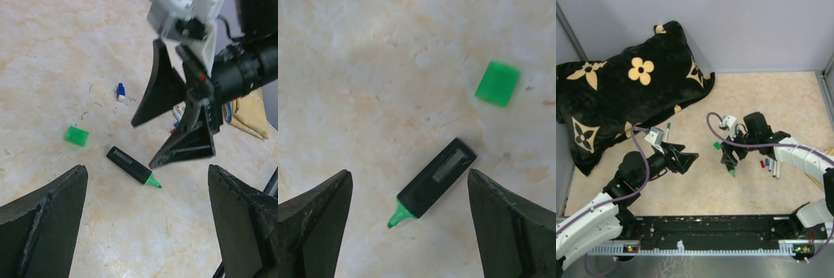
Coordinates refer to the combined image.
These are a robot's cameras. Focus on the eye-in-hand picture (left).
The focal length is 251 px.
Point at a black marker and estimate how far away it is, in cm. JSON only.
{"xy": [126, 163], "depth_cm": 38.5}
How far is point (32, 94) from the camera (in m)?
0.392
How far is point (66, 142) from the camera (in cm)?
37.3
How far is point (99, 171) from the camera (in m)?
0.371
